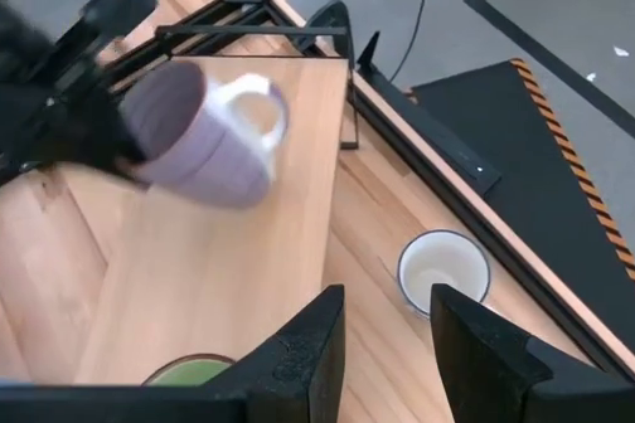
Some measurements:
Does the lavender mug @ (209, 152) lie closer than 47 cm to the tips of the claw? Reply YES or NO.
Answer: YES.
